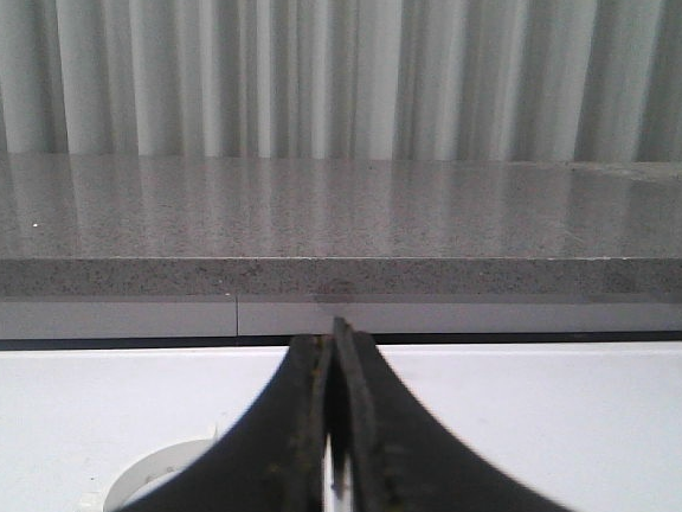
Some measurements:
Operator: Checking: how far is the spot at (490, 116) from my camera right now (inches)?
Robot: About 42.9 inches.
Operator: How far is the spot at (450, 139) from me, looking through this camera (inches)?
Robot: The camera is 42.6 inches from the spot at (450, 139).
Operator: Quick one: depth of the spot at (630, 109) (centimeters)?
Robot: Approximately 108.5 centimeters.
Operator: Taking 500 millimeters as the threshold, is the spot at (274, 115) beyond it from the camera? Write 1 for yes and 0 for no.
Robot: 1
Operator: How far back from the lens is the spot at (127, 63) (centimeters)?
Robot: Estimated at 102.6 centimeters.
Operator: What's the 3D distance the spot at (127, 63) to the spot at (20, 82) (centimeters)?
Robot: Roughly 19.1 centimeters in a straight line.
